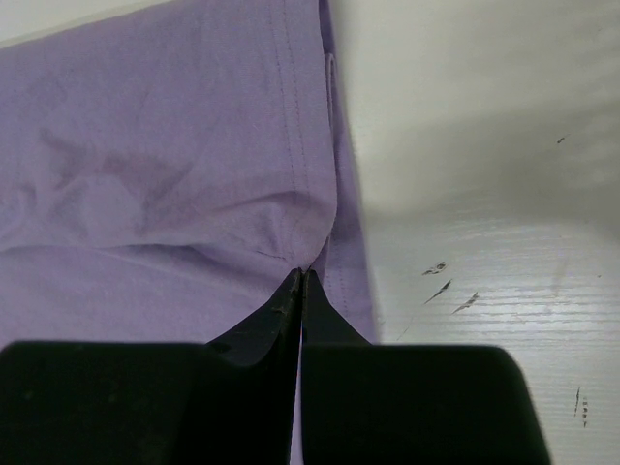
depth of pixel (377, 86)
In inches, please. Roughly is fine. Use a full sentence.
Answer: As far as I can tell, pixel (377, 86) is 6 inches from the camera.
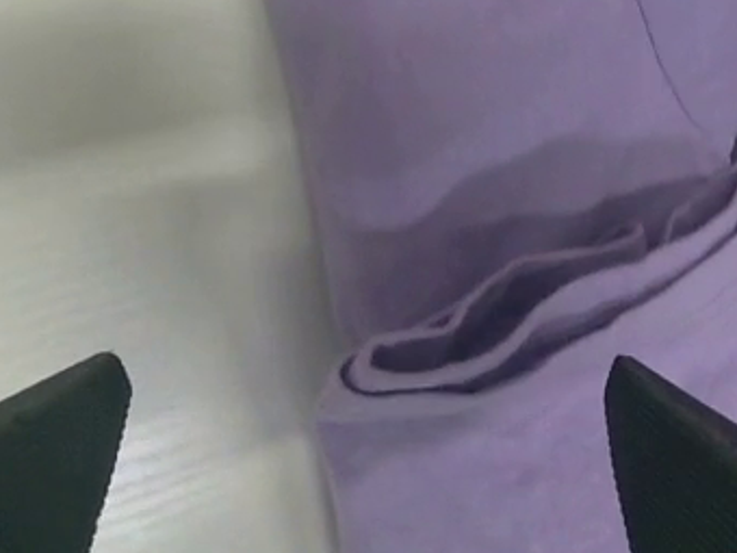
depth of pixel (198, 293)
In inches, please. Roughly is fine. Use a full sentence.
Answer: As far as I can tell, pixel (198, 293) is 8 inches from the camera.
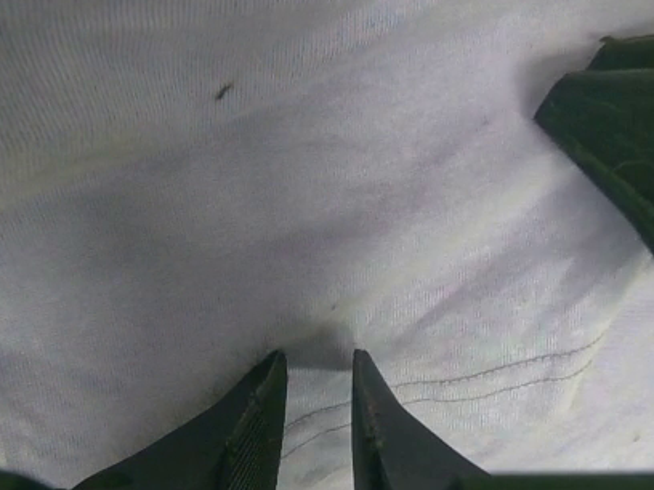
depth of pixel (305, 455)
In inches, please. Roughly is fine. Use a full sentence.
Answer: As far as I can tell, pixel (305, 455) is 6 inches from the camera.
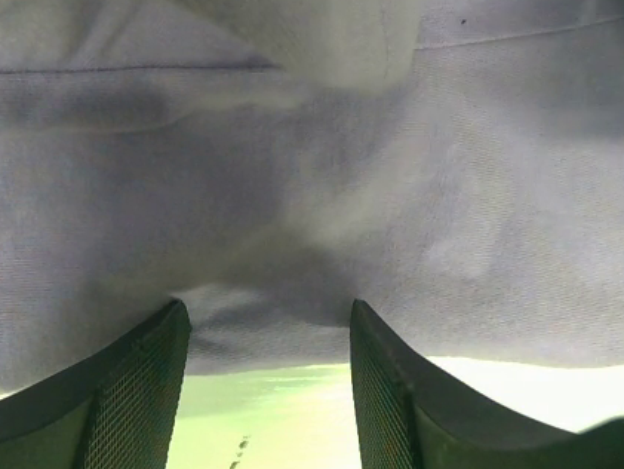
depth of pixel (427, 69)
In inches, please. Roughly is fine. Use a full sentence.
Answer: As far as I can tell, pixel (427, 69) is 5 inches from the camera.
